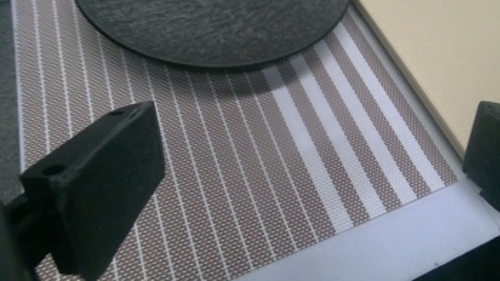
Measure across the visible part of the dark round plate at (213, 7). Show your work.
Real size: about 16.7 cm
Edge pixels: (87, 19), (340, 19)
Size in the image = 340 - 87 = 253 px
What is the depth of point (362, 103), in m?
0.22
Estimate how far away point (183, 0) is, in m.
0.23
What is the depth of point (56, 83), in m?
0.20
